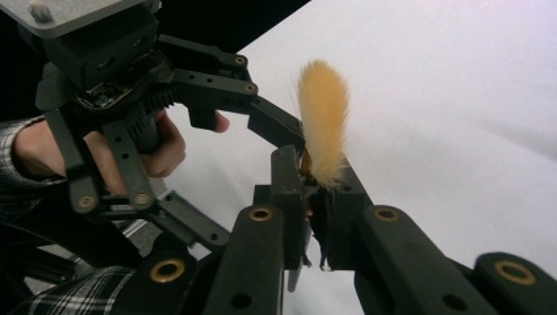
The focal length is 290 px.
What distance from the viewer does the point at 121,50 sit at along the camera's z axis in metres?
0.148

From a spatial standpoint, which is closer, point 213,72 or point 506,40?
point 213,72

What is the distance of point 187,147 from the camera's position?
39.1 cm

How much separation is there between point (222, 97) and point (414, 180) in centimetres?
17.1

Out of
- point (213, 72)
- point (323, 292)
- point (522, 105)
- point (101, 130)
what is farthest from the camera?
point (522, 105)

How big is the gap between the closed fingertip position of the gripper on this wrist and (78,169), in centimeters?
10.3

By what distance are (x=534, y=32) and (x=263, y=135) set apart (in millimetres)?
305

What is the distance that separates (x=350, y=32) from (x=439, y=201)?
288 mm

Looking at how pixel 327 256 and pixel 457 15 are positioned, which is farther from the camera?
pixel 457 15

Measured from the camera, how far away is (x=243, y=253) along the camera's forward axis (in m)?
0.060

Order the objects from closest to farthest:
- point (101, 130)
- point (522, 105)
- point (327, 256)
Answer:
1. point (327, 256)
2. point (101, 130)
3. point (522, 105)

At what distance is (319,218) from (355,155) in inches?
7.82

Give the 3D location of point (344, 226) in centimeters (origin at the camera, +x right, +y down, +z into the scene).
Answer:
(1.9, 1.9, 8.0)

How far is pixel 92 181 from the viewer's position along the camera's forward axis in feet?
0.433

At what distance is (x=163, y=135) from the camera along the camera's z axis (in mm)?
205

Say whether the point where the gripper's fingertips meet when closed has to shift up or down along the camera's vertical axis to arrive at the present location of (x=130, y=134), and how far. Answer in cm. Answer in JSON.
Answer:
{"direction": "up", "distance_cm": 1.9}

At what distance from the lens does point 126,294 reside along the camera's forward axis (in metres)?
0.052

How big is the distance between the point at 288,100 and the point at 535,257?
0.277 meters

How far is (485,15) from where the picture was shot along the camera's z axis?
32.5 cm

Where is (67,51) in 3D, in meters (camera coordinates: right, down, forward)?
(-0.095, -0.048, 0.128)

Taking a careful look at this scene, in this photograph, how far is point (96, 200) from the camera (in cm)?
12.8

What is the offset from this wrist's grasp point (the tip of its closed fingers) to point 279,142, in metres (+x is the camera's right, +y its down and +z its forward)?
(-0.008, -0.016, 0.062)

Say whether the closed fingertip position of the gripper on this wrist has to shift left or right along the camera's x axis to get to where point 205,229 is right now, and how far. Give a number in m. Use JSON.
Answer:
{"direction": "left", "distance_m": 0.038}

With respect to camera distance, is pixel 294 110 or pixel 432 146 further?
pixel 294 110

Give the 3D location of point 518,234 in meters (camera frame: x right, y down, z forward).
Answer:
(0.159, 0.051, 0.187)

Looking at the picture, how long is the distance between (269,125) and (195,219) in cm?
7.2

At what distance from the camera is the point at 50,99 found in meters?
0.141
